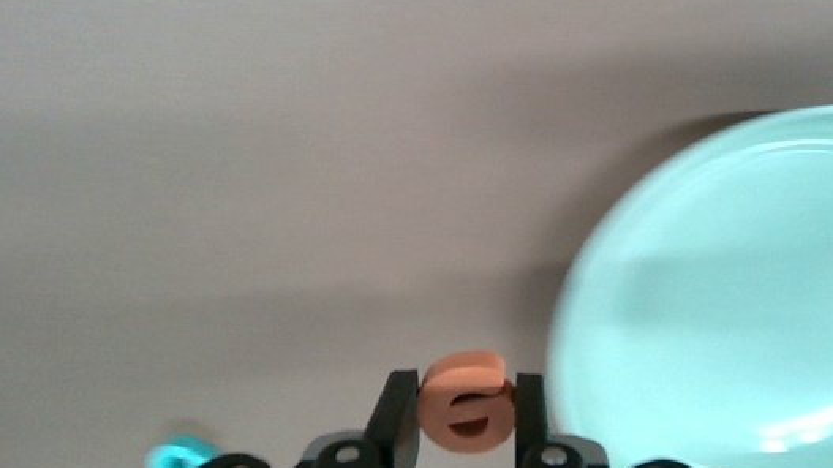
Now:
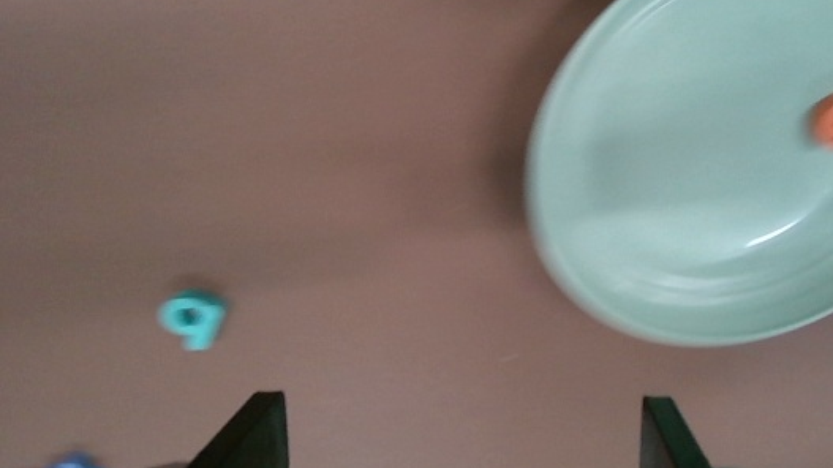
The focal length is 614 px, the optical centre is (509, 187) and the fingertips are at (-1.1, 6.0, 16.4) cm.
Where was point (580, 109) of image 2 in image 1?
[627, 246]
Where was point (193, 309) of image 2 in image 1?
[184, 459]
